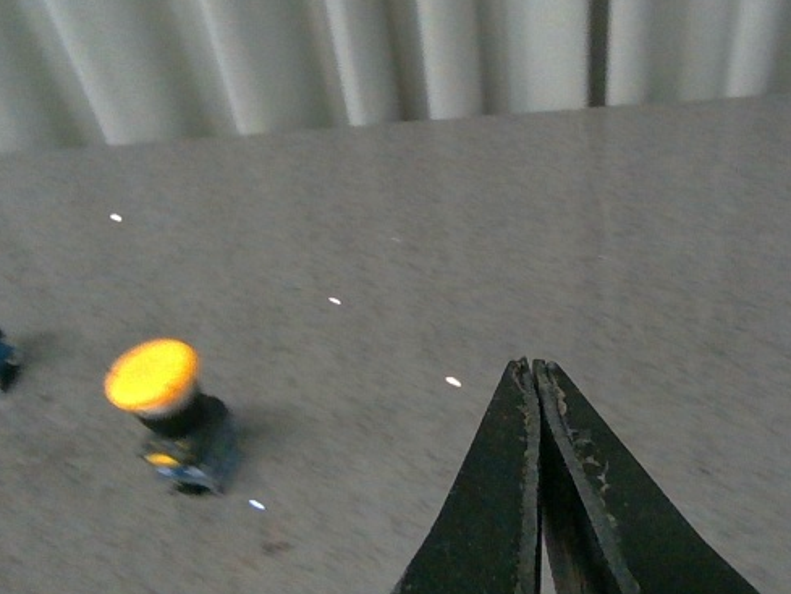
Prompt: Teleop here, how wide is the yellow cap at pixel x=152, y=377 so I can set the jaws (m)? Digits only.
Response: 0.040

Prompt: Estimate the camera's range to the yellow cap at pixel x=152, y=377. Report lengths in m. Digits only.
Response: 0.280

